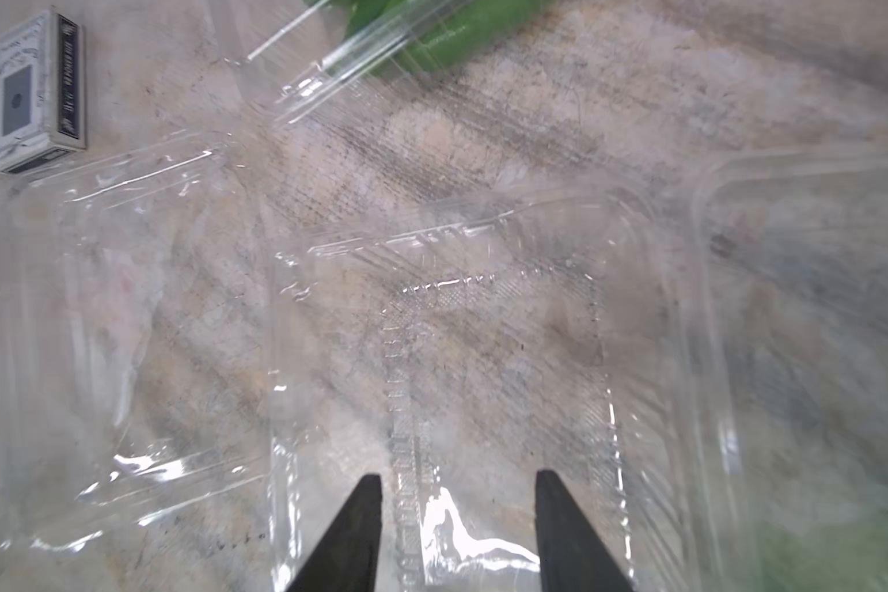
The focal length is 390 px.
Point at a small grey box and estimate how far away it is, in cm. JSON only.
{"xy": [37, 88], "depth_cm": 25.5}
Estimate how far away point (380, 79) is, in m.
0.20
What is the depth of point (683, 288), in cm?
15.3
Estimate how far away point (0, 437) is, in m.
0.26
